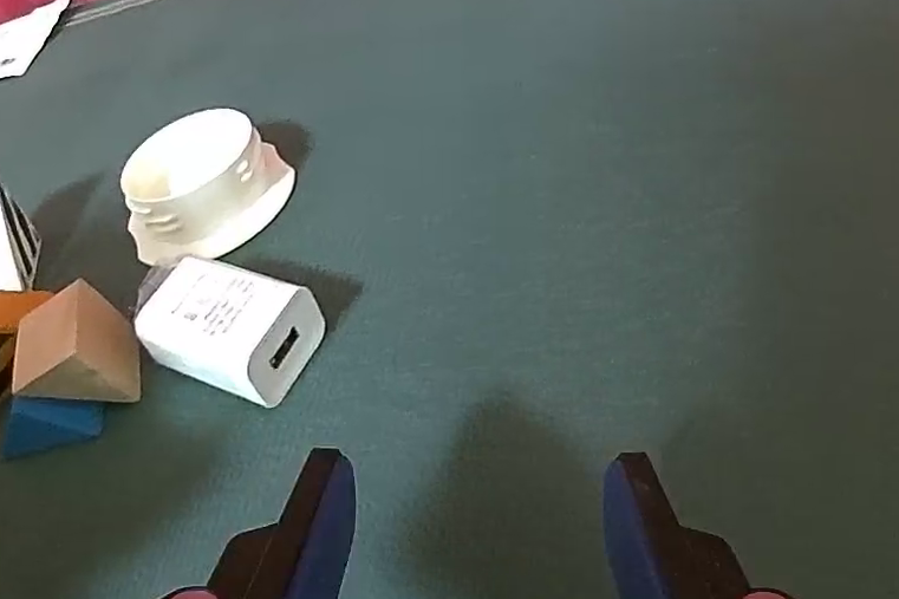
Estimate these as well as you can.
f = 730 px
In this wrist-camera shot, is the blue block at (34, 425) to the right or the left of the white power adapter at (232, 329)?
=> left
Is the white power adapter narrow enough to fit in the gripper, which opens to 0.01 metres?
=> no
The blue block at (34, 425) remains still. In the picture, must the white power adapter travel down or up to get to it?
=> down
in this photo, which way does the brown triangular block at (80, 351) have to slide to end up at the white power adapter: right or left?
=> right
